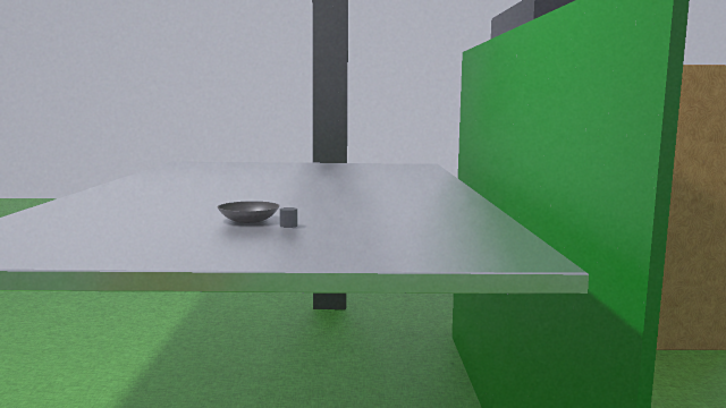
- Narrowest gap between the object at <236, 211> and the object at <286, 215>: 0.021 meters
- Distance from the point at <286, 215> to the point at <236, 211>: 0.091 meters
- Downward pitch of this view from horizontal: 9 degrees
